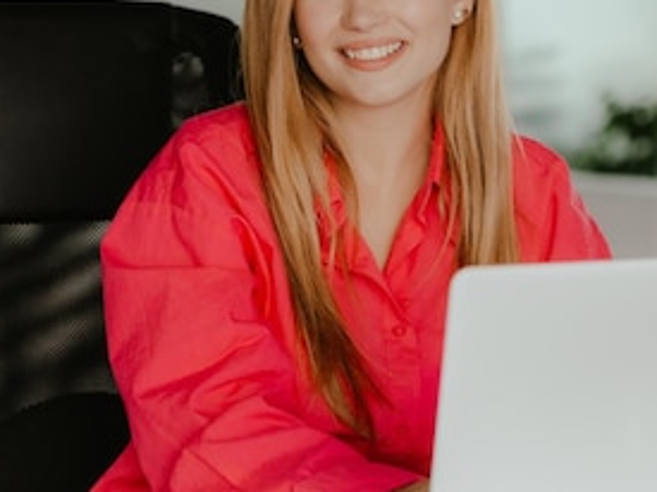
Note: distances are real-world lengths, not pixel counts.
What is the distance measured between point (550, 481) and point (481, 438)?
7 centimetres

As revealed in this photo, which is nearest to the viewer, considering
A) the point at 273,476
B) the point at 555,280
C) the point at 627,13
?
the point at 555,280

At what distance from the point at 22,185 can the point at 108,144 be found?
0.11 m

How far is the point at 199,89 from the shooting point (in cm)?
264

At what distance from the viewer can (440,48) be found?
247 cm

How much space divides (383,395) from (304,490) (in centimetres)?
38

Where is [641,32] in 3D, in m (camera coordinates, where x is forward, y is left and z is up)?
(5.10, -0.68, 0.47)

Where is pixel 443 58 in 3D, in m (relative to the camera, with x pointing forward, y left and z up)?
(2.51, -0.12, 0.20)

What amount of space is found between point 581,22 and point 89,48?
105 inches

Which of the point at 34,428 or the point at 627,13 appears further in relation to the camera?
the point at 627,13

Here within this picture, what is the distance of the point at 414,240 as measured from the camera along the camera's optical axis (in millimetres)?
2387

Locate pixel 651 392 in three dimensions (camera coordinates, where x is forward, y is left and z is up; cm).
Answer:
(160, -22, -10)

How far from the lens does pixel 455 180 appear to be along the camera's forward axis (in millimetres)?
2435

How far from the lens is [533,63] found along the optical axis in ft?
16.7

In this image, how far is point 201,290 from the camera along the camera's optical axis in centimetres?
218

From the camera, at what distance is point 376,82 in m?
2.39

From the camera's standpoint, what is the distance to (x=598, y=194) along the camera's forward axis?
14.3 feet

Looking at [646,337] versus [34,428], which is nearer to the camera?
[646,337]

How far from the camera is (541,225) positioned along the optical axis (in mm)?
2503

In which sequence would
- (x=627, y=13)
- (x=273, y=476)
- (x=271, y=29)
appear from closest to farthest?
(x=273, y=476) < (x=271, y=29) < (x=627, y=13)

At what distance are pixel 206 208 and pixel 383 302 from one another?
0.21 metres

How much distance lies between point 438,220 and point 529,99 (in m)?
2.73

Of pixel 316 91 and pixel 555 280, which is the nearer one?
pixel 555 280
